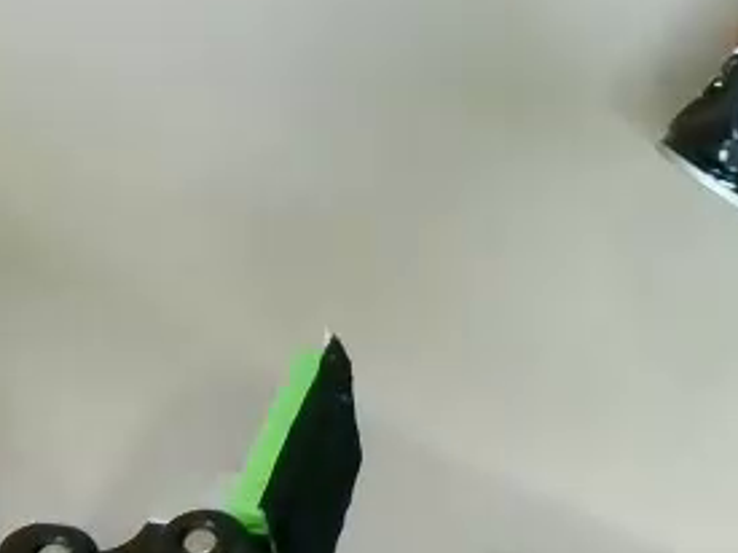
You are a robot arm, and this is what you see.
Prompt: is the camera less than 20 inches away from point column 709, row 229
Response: yes

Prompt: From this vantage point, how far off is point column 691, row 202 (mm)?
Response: 255 millimetres

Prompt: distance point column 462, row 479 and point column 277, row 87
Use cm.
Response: 12.5 centimetres

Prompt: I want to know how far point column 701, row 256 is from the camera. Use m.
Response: 0.261 metres

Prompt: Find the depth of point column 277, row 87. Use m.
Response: 0.245 metres

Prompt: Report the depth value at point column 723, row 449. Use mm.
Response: 282 millimetres

